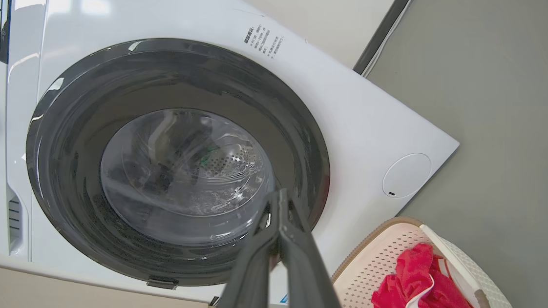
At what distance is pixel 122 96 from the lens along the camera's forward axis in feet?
1.017

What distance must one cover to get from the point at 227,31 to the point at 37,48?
0.237 metres

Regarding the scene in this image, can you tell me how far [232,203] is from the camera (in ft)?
1.595

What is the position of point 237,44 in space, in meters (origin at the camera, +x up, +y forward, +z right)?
(0.136, 0.300, -0.045)

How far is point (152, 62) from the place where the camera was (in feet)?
0.950

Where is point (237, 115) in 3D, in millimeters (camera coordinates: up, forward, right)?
(53, 341, -51)

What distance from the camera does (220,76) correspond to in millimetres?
306

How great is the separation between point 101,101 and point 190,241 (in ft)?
1.026

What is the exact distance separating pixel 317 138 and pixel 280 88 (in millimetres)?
97

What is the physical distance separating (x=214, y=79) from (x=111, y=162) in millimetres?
221

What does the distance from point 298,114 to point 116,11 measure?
25.2 cm

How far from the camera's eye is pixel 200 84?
0.310 m

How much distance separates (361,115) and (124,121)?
34.6cm

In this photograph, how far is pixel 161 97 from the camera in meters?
0.319

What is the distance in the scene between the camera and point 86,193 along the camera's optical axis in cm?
37.8

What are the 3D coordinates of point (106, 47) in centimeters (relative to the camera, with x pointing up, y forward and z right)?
(12.9, 28.7, -20.3)

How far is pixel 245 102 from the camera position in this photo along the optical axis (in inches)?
12.91

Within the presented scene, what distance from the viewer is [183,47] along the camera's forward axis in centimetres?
28.5
